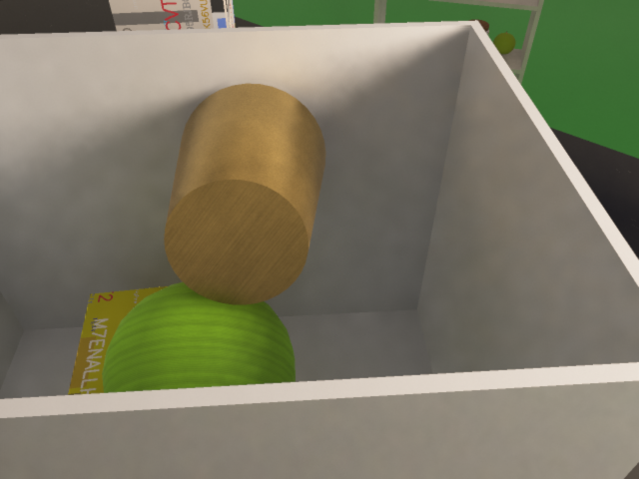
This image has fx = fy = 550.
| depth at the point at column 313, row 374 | 15 inches. |
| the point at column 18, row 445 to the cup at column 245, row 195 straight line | 4 inches. |
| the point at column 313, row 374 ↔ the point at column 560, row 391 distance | 10 inches. |
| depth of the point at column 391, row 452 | 6 inches. |
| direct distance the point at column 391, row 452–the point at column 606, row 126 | 87 inches. |
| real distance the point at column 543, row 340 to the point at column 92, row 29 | 31 inches. |
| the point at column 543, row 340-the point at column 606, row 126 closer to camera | The point at column 543, row 340. |
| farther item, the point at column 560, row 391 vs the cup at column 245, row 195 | The cup at column 245, row 195. |
